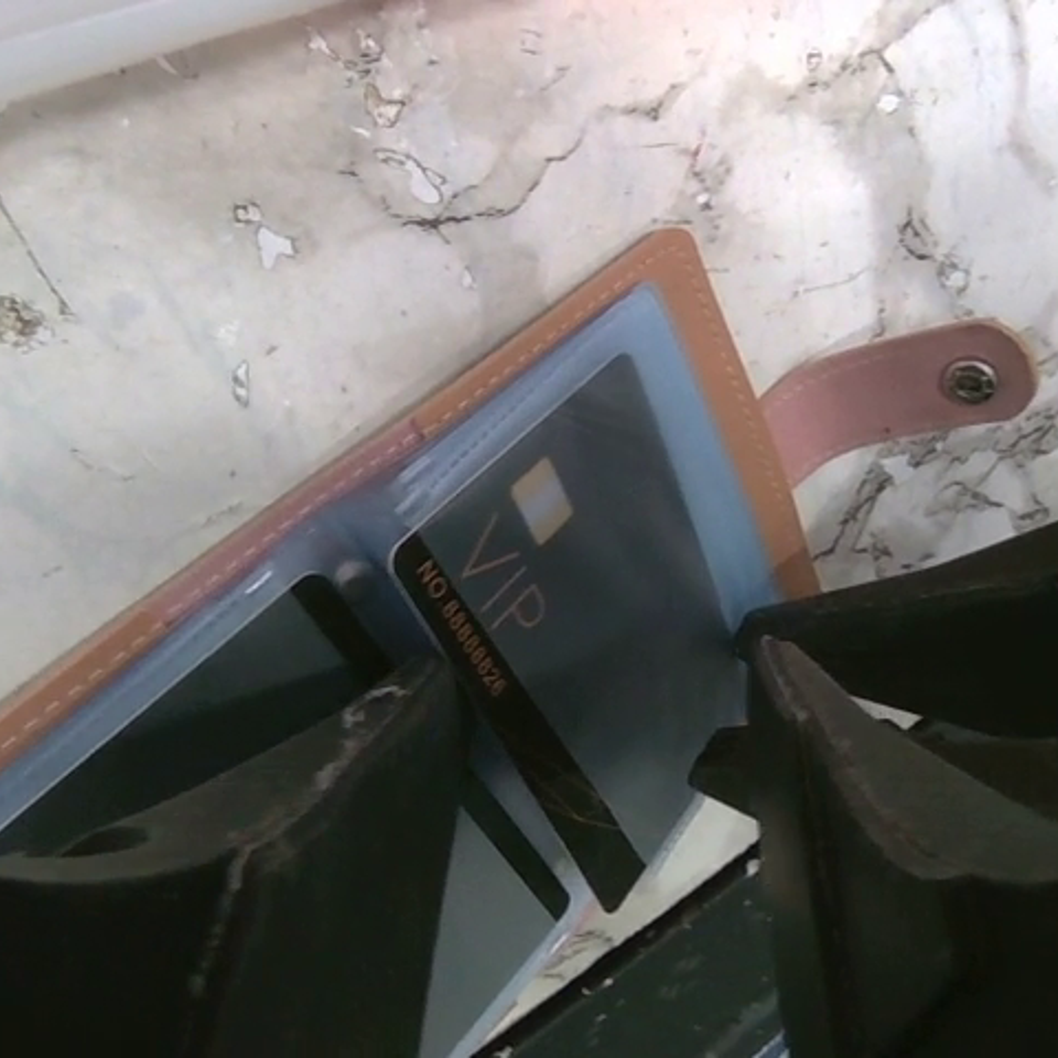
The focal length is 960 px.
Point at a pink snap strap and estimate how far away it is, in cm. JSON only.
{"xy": [907, 389], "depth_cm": 18.4}
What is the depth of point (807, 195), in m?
0.181
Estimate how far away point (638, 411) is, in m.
0.158
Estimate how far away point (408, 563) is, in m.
0.136
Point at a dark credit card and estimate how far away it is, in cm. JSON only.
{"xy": [598, 563], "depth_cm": 15.9}
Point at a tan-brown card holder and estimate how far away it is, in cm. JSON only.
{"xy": [686, 298], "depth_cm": 16.5}
